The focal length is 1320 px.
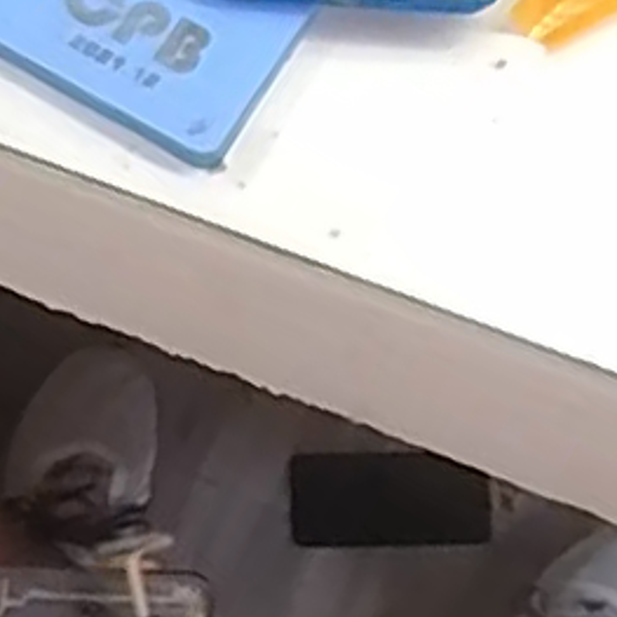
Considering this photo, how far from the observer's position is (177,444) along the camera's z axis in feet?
3.412

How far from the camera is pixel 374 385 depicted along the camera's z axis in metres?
0.369

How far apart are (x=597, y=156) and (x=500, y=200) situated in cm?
2.7

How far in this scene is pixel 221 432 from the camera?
1.054 metres

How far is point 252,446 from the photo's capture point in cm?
105.9

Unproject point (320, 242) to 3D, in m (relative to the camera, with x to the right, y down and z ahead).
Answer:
(0.003, -0.015, 0.303)

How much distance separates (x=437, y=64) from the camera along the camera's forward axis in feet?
1.050

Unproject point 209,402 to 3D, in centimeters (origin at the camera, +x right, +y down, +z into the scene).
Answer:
(-7.9, 7.4, 105.5)

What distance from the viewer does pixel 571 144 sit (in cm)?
31.7

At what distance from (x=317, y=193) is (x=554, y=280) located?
2.27 inches

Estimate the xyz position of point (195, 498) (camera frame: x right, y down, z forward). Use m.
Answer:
(-0.087, 0.145, 1.034)

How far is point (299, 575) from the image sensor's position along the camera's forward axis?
40.76 inches

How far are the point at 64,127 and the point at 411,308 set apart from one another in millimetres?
92

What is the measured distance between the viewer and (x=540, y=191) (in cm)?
31.2

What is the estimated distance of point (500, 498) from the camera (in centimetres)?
106.1
